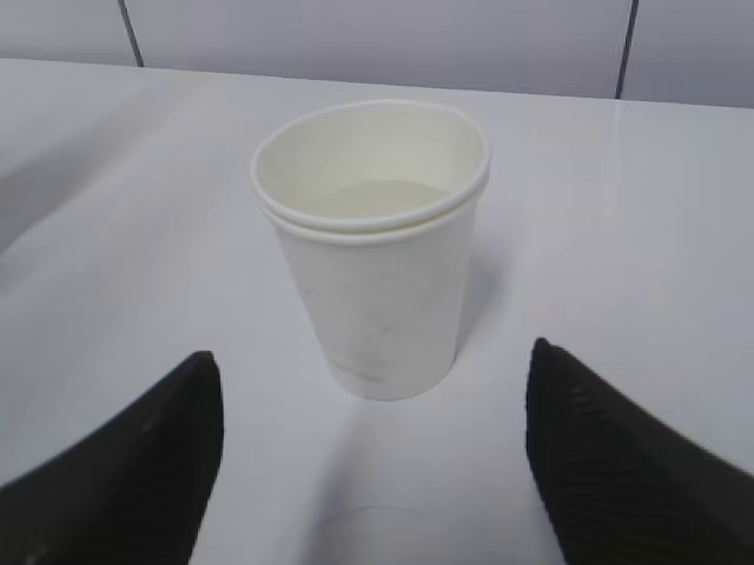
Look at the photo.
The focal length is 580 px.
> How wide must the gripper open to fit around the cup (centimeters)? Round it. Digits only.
6
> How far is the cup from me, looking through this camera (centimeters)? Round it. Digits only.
16
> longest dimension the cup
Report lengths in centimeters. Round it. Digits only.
10
